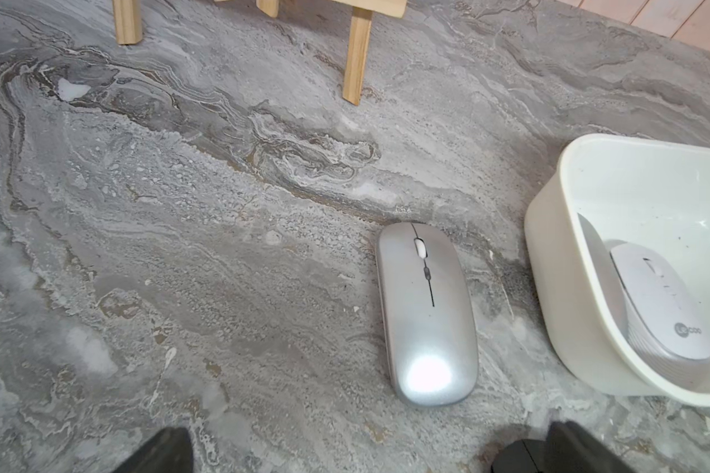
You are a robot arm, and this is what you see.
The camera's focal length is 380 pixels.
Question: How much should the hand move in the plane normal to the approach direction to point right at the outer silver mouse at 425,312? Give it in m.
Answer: You'd move 0.033 metres right and 0.054 metres down.

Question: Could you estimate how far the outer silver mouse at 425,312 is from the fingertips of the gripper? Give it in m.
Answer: 0.128 metres in a straight line.

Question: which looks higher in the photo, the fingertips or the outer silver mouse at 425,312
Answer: The outer silver mouse at 425,312 is higher in the photo.

